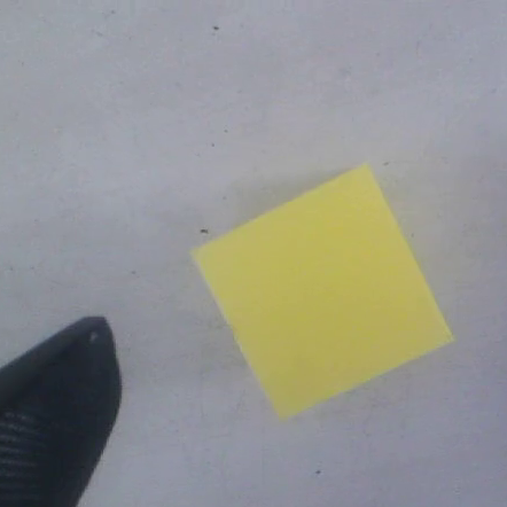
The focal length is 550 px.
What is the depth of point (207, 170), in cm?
23.0
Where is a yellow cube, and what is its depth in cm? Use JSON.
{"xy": [322, 288], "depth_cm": 16.7}
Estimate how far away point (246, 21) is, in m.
0.225
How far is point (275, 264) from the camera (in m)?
0.168
